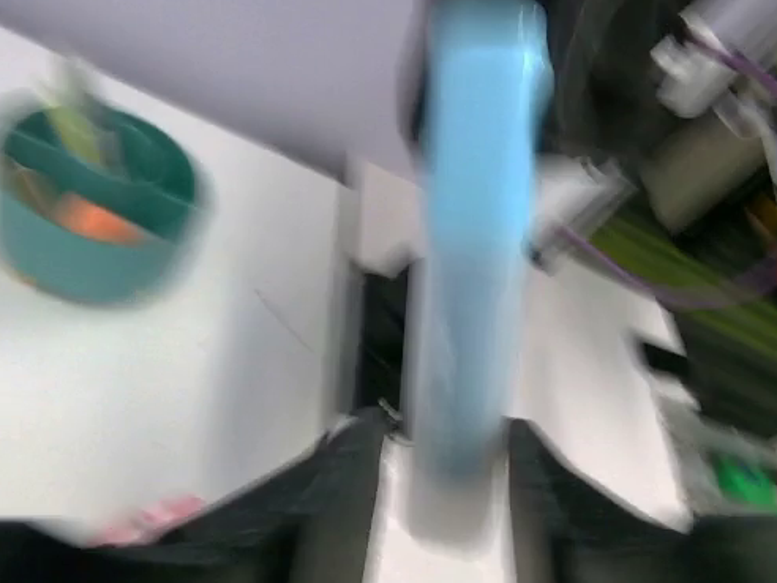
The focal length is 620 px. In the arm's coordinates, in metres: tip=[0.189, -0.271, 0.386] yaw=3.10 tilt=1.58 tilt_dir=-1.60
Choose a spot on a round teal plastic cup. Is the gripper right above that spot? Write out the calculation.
Round teal plastic cup: pixel (89, 264)
Going straight down, the gripper lands at: (440, 427)
Error right in the image ≈ -0.138 m
Error up in the image ≈ 0.257 m
Image right, in the arm's axes = (cos(yaw), sin(yaw)) = (cos(3.10), sin(3.10)) = (-0.999, 0.042)
Image up, in the arm's axes = (-sin(yaw), cos(yaw)) = (-0.042, -0.999)
Move = error right * image right + error up * image up = -0.138 * (-0.999, 0.042) + 0.257 * (-0.042, -0.999) = (0.127, -0.263) m
Target = tip + move = (0.189, -0.271) + (0.127, -0.263) = (0.316, -0.534) m
Distance to move = sqrt(0.127^2 + (-0.263)^2) = 0.292 m
Lined up (within 0.02 m)? 0.292 >= 0.02, so no
